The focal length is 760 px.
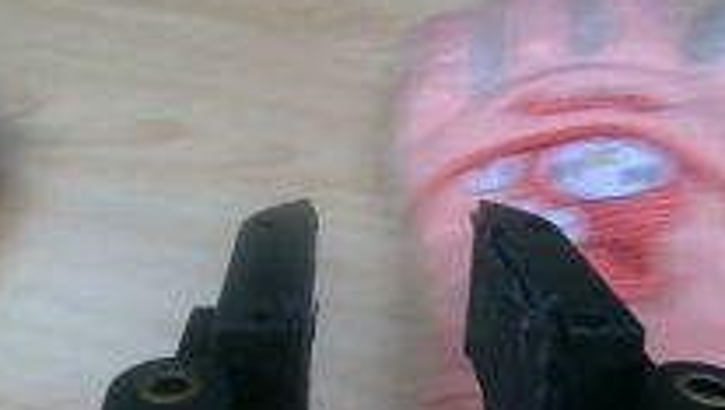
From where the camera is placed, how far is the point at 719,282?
0.522ft

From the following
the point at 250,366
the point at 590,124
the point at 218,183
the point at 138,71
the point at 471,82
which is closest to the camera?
the point at 250,366

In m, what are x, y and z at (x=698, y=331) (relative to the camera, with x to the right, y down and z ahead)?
(0.066, 0.025, 0.154)

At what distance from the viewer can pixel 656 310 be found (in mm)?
159

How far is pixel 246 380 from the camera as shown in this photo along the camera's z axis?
0.07 metres

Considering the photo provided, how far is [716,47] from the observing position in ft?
0.67

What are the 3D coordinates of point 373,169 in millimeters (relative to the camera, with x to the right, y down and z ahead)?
(3, -10, 232)

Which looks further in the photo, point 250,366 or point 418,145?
point 418,145

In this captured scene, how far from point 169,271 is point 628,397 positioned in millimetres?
156

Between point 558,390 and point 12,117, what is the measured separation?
0.22m

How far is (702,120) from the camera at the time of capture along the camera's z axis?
0.18 metres

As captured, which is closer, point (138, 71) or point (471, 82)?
point (471, 82)

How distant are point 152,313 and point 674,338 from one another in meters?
0.13

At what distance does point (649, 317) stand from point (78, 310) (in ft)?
0.47

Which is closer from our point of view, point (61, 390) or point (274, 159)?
point (61, 390)

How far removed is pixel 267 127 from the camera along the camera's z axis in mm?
240

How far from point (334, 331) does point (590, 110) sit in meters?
0.09

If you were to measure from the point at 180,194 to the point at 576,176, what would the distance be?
0.11 m

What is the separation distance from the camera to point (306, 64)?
25.7cm

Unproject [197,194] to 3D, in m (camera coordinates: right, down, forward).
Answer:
(-0.049, -0.003, 0.225)

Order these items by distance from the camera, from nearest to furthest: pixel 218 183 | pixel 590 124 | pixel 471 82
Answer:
pixel 590 124 → pixel 471 82 → pixel 218 183

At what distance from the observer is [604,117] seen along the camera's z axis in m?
0.18

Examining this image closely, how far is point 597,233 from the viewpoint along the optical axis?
173 mm
